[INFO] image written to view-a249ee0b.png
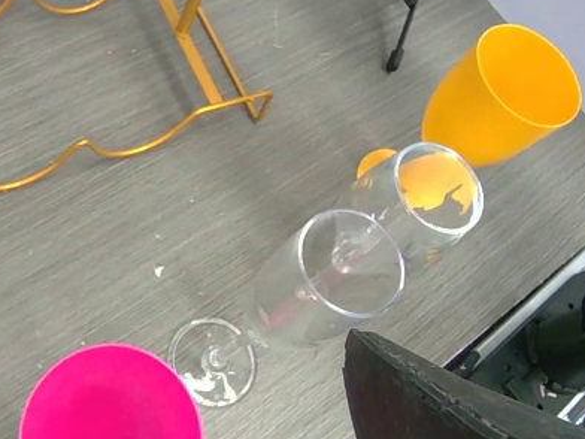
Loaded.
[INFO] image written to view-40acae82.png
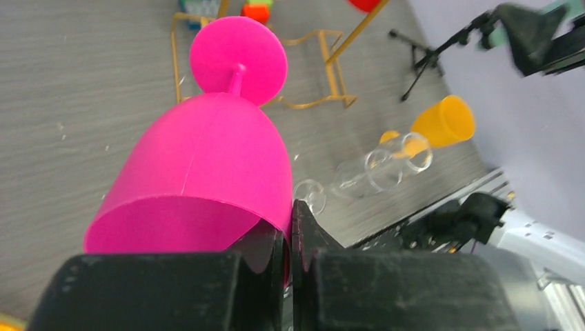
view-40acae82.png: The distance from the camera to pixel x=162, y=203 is 15.0 cm.
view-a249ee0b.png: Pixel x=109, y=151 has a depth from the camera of 50.4 cm.
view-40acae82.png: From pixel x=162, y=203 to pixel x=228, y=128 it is 5.8 cm.
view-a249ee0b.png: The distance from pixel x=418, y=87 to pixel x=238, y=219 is 26.0 cm.
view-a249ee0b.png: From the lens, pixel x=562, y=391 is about 58.0 cm away.
